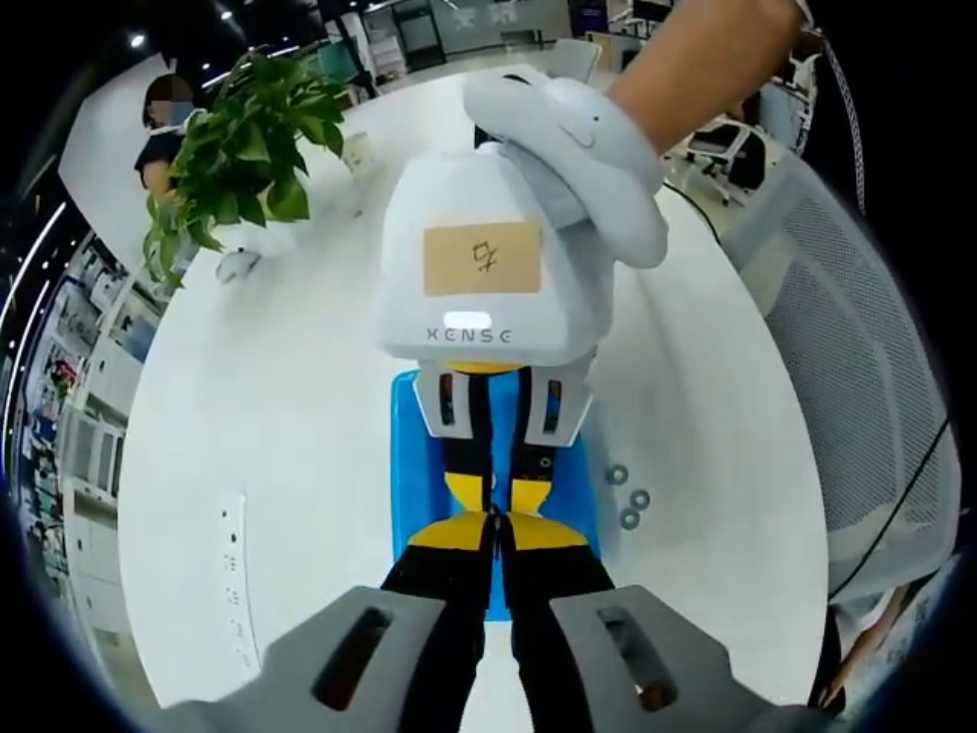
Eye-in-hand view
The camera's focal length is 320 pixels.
If the tan sticker were pushed to the blue container seen at (422, 500), would it move closer to the viewer or farther from the viewer?
farther
With the blue container seen at (422, 500) as the fixed target, is the tan sticker moved down or up in the image?
down
